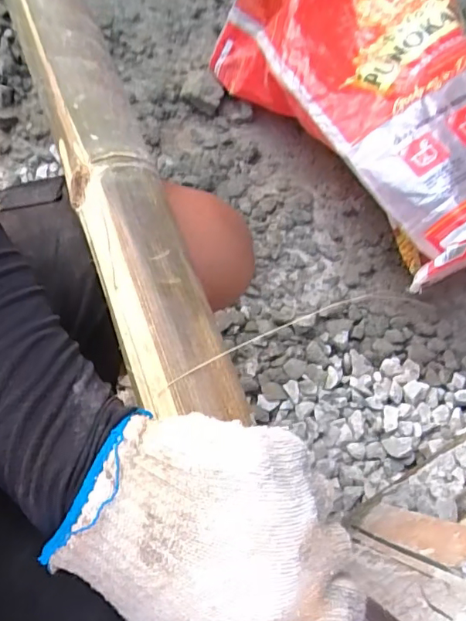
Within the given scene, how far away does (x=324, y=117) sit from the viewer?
2.218 ft

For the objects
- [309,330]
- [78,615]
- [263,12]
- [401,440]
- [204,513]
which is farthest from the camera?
[263,12]

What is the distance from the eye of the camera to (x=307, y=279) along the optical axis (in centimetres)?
77.4

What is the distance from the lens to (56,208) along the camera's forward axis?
37.3 centimetres

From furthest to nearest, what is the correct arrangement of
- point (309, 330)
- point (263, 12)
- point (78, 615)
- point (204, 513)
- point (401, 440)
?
point (263, 12) > point (309, 330) > point (401, 440) > point (78, 615) > point (204, 513)

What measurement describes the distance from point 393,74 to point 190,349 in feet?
1.859

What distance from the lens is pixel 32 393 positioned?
0.230m

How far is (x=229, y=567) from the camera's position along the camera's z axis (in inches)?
8.28

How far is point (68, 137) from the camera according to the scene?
338mm

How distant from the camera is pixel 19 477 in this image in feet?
0.727

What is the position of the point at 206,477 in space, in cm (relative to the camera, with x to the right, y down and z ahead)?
(-1.1, 7.2, 21.6)

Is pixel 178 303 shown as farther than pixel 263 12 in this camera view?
No

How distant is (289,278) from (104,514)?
592 millimetres

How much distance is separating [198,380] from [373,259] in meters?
0.566

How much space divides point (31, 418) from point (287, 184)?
0.674 metres

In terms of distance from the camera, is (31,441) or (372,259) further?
(372,259)

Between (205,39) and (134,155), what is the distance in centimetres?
68.6

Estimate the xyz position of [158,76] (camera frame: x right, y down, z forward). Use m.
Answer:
(-0.124, -0.386, 0.886)

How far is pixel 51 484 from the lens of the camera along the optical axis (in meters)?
0.218

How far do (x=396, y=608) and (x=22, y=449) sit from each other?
253mm

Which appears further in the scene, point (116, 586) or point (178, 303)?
point (178, 303)

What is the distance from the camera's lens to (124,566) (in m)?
0.214

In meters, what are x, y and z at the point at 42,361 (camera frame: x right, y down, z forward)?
(-0.088, 0.024, 0.237)
